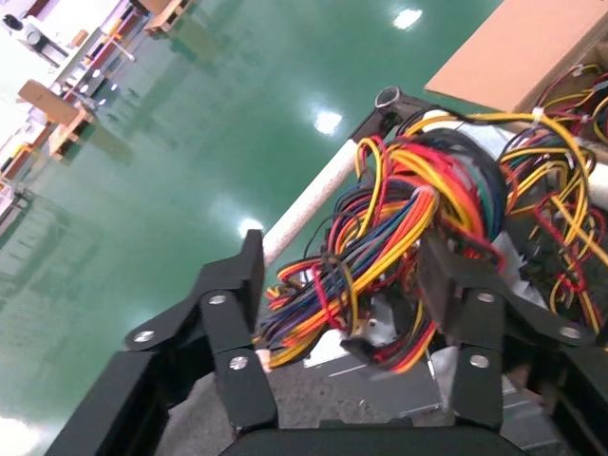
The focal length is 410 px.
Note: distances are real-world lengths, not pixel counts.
Input: Quick check: how far is pixel [566, 41] from pixel [606, 278]?
Output: 0.232 m.
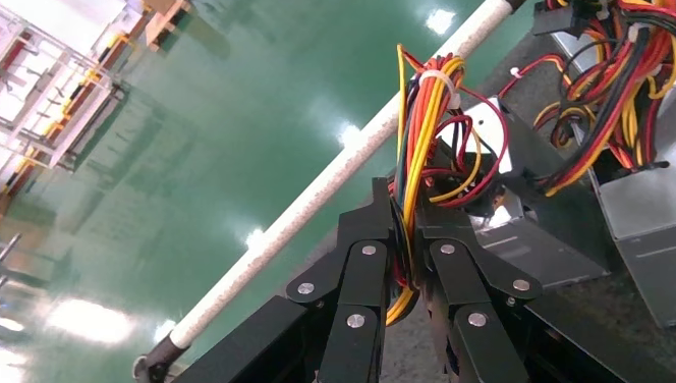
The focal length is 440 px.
Input: Quick check: how far is pixel [475, 293] from pixel [490, 371]?
Output: 0.024 m.
